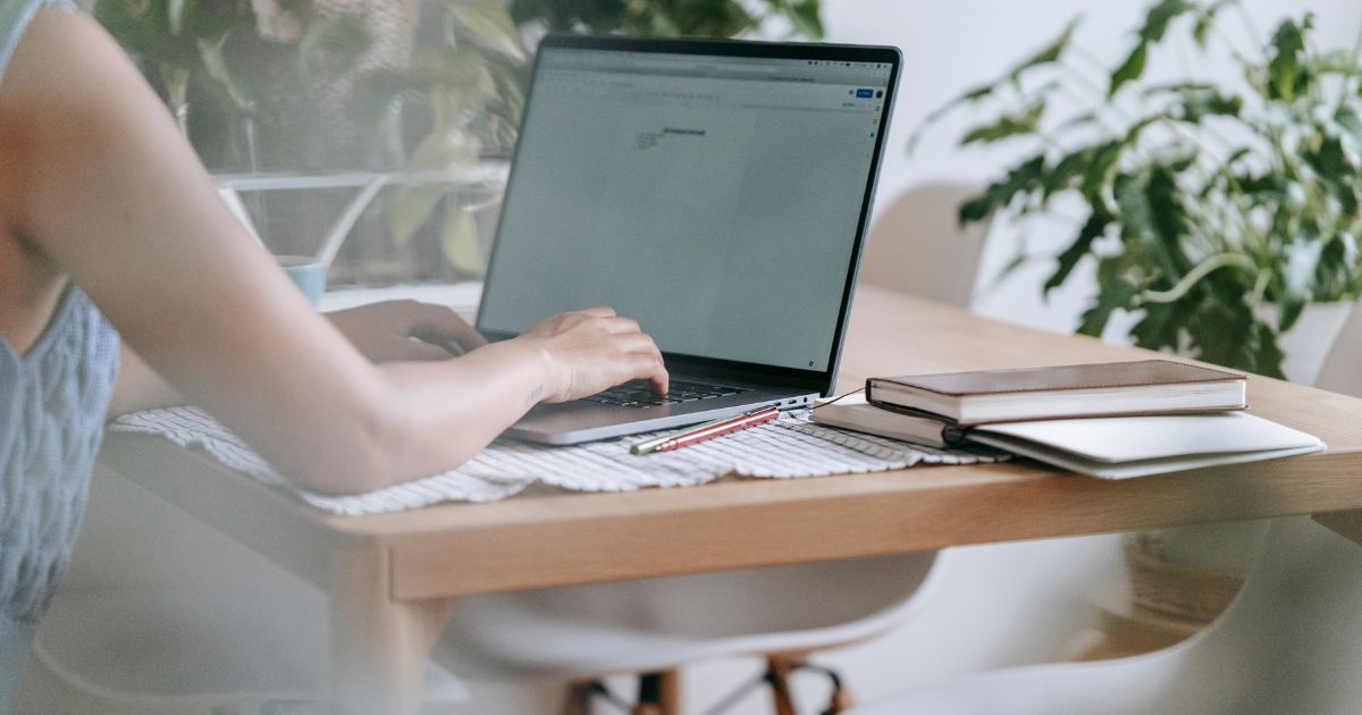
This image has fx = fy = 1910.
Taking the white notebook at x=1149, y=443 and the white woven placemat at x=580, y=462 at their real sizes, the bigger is the white woven placemat.
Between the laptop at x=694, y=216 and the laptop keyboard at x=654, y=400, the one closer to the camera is the laptop keyboard.
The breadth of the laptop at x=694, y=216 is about 34.8 cm.
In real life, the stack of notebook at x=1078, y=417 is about 28.1 cm long.
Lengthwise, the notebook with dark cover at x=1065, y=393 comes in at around 21.6 cm.
